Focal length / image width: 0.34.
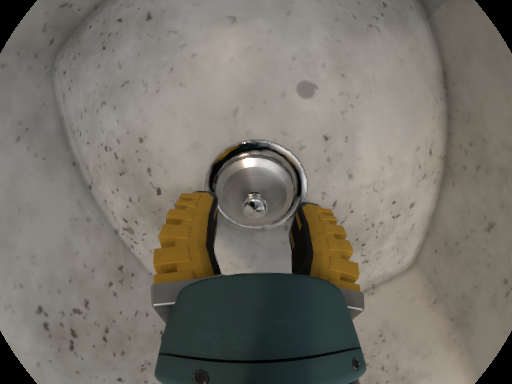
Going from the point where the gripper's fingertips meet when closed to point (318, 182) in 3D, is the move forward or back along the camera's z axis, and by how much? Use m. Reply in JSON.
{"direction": "forward", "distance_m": 0.032}

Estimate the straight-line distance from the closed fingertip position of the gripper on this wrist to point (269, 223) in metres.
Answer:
0.049

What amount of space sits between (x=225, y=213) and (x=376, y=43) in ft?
0.690

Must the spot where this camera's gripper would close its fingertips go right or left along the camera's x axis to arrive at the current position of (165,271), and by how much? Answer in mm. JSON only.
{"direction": "left", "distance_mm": 36}

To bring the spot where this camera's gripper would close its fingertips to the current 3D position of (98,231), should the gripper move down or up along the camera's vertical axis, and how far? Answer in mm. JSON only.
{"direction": "down", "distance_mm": 25}

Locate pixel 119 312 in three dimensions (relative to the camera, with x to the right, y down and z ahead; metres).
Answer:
(-0.165, 0.146, 0.130)

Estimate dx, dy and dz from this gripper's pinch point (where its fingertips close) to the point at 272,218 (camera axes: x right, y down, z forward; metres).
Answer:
(0.015, 0.002, 0.041)

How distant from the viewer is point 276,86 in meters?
0.112

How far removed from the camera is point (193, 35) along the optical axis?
89 millimetres

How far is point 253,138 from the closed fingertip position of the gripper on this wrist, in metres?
0.065

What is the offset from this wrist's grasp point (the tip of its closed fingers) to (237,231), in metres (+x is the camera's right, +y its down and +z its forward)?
(-0.019, 0.018, 0.057)

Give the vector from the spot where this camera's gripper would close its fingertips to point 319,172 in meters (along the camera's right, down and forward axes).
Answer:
(0.055, -0.039, 0.028)

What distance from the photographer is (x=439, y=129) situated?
116mm

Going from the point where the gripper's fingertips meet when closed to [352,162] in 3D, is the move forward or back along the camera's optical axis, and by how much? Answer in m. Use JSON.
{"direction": "forward", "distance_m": 0.023}

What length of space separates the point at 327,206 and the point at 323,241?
3.39 inches

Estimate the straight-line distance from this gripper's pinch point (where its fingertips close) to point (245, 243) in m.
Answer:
0.074

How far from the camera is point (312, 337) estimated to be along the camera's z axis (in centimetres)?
2.7

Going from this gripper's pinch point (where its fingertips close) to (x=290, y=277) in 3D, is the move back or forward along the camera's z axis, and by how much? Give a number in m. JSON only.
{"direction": "back", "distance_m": 0.074}

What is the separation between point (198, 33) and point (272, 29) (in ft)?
0.182

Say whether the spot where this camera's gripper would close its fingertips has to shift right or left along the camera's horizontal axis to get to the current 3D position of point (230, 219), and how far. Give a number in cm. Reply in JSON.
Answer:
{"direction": "left", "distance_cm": 2.4}
